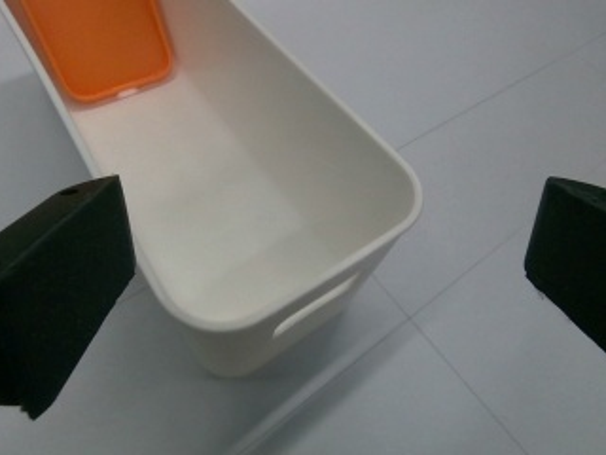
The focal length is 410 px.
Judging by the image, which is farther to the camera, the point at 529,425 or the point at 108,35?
the point at 108,35

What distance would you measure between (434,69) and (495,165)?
103mm

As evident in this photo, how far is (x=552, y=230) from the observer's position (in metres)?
0.084

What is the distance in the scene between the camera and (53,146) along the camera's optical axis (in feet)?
0.833

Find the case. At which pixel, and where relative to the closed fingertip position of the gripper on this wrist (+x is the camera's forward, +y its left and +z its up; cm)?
[105,44], offset (15.9, 13.4, 11.5)

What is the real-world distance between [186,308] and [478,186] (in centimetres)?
20.1

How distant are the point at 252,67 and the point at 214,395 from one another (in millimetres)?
161

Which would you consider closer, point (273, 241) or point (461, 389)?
point (461, 389)

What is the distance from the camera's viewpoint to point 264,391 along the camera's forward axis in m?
0.193

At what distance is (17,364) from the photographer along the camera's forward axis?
6.0cm

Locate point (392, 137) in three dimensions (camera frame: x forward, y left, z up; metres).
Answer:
(0.290, -0.063, 0.064)

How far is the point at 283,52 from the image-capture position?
0.589ft

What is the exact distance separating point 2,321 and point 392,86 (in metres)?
0.311

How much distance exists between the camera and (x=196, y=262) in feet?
0.732

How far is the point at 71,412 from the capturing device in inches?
7.08

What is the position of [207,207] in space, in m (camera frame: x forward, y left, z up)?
(0.242, 0.056, 0.012)

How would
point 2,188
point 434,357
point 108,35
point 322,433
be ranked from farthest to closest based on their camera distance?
1. point 108,35
2. point 2,188
3. point 434,357
4. point 322,433

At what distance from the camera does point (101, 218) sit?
0.267 ft
